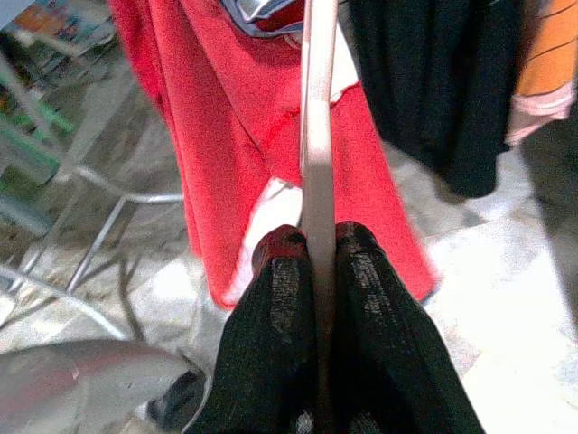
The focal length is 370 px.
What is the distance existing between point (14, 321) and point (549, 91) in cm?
143.3

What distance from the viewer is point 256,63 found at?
0.316m

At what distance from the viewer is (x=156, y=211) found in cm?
115.6

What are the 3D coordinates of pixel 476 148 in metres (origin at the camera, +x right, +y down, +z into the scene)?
(0.331, -0.115, 0.630)

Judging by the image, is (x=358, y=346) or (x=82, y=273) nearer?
(x=358, y=346)

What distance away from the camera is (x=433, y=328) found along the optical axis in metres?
0.062

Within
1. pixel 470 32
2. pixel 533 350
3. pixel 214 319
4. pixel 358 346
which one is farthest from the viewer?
pixel 214 319

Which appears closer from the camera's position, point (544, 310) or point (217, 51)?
point (217, 51)

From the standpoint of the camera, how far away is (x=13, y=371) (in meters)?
0.321

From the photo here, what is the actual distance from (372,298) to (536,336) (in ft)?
2.573

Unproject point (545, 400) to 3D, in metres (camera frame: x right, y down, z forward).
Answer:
(0.444, 0.320, 0.618)

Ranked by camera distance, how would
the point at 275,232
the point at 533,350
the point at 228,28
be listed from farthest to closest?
1. the point at 533,350
2. the point at 228,28
3. the point at 275,232

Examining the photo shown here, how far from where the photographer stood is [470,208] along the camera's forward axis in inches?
33.45

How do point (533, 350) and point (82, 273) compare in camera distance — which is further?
point (82, 273)

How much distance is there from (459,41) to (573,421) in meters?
0.640

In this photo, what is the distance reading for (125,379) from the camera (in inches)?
15.76

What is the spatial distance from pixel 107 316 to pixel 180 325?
206mm

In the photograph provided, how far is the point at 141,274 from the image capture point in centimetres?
103.7

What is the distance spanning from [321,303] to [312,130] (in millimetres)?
40

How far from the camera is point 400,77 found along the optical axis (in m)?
0.636

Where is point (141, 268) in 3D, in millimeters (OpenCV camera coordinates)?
(-425, 156, 1049)

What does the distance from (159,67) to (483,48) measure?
0.439 metres

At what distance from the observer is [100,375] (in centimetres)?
37.2
